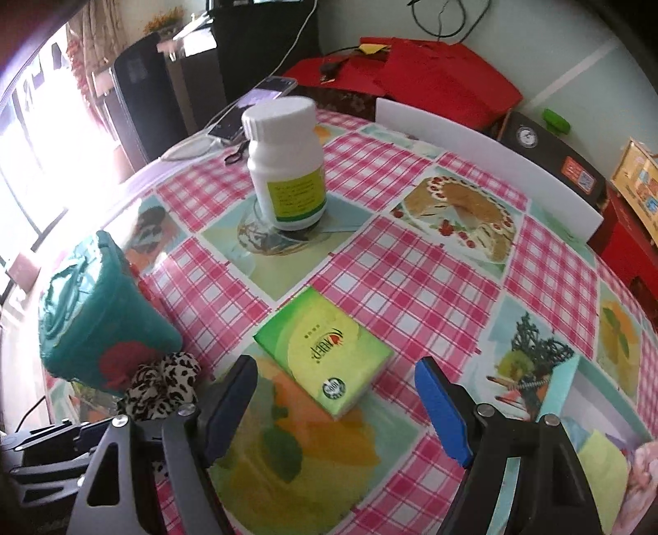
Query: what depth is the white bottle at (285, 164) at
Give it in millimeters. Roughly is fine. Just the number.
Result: 154
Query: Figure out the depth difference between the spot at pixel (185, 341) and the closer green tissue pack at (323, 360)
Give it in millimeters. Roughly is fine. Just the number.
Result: 33
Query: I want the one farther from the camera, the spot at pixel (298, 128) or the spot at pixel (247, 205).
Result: spot at pixel (247, 205)
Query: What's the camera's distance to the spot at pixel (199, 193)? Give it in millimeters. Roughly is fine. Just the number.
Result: 245
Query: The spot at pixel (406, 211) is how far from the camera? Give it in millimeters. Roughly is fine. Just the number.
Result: 219
